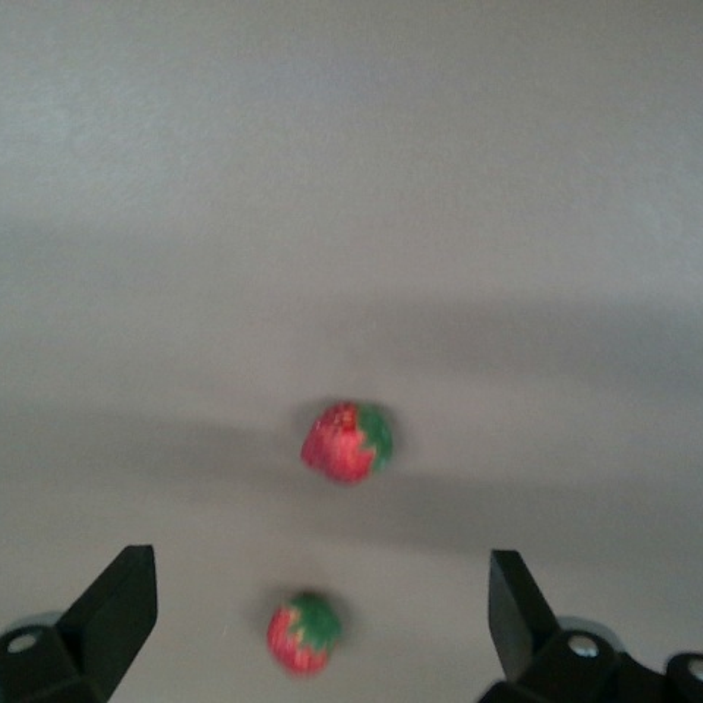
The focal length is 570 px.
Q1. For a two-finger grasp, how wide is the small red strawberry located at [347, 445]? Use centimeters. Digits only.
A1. 3.3

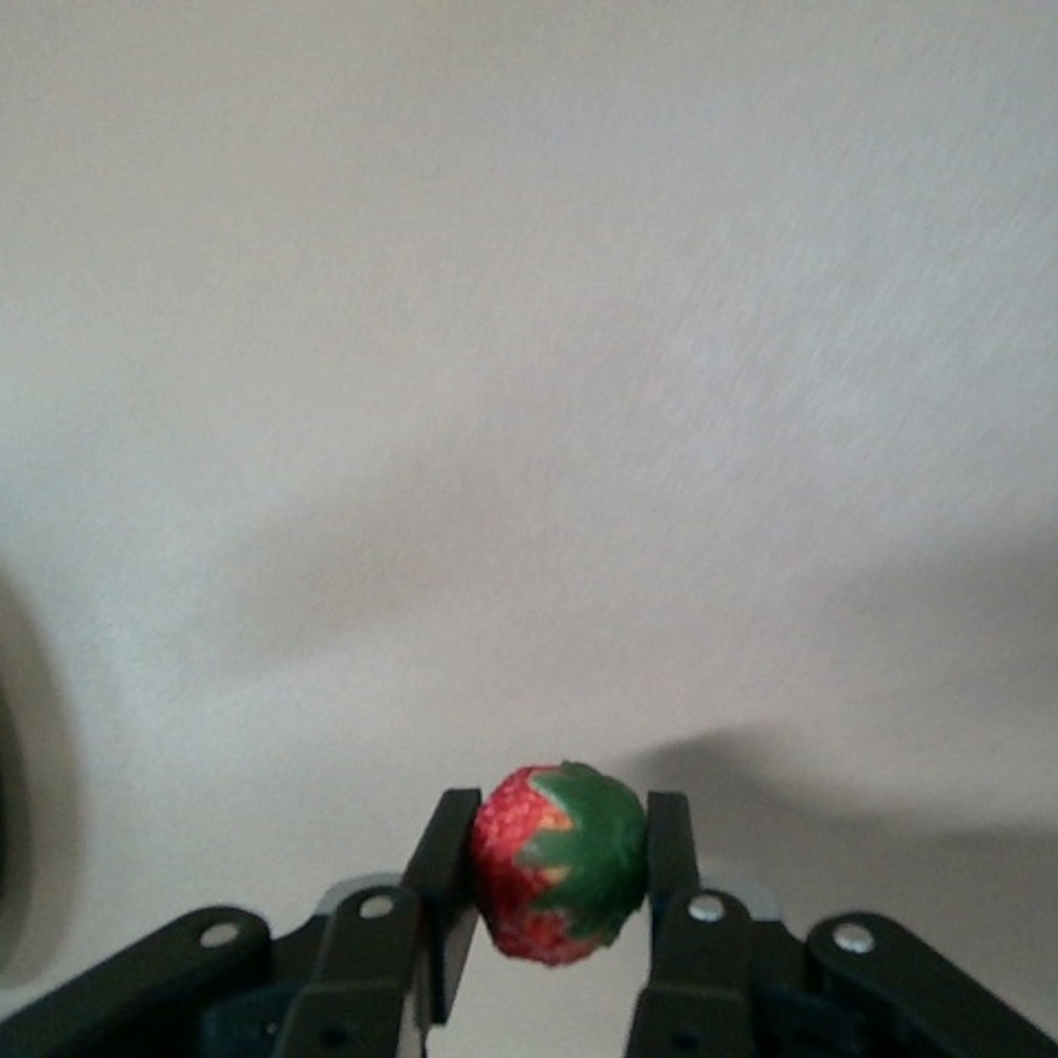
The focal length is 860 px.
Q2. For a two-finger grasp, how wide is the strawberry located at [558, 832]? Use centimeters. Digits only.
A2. 2.7

